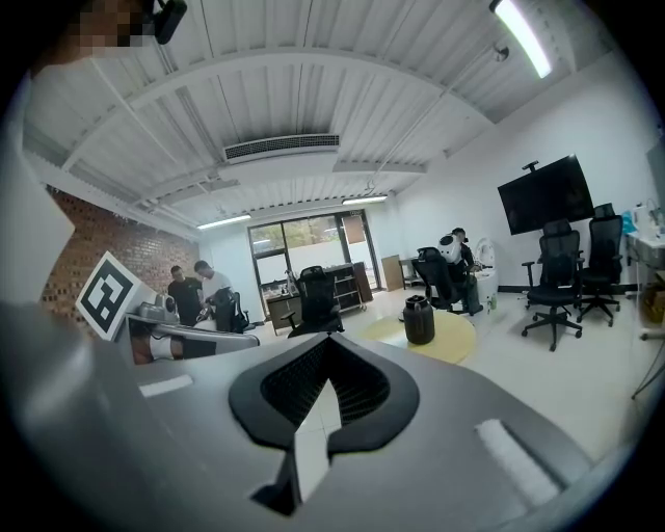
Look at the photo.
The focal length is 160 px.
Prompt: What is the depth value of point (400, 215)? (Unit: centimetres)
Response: 435.7

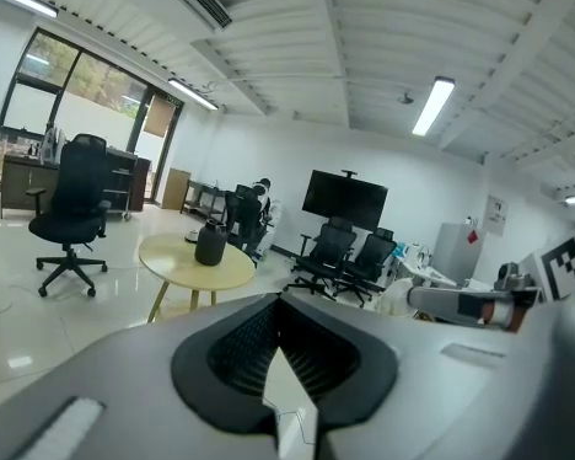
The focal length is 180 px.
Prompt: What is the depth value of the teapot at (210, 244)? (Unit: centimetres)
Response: 79.4

